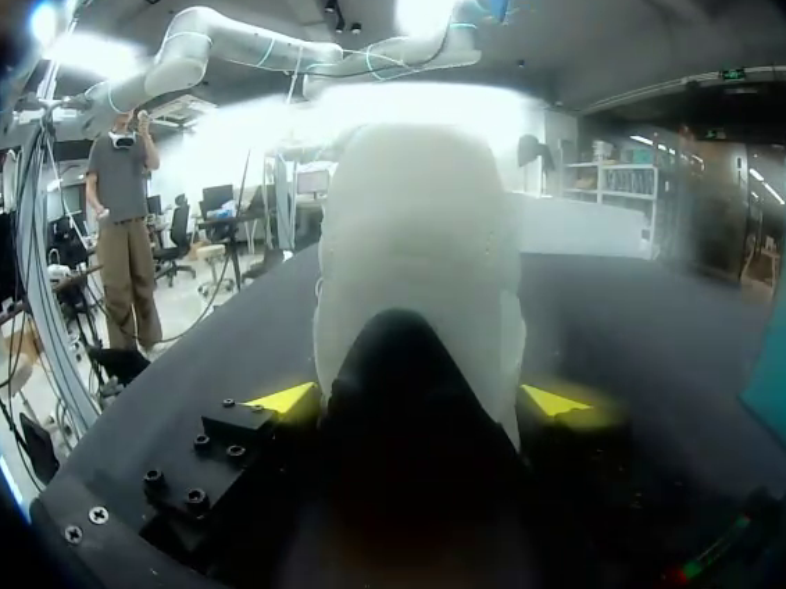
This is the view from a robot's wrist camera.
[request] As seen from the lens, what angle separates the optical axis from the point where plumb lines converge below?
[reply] 69 deg
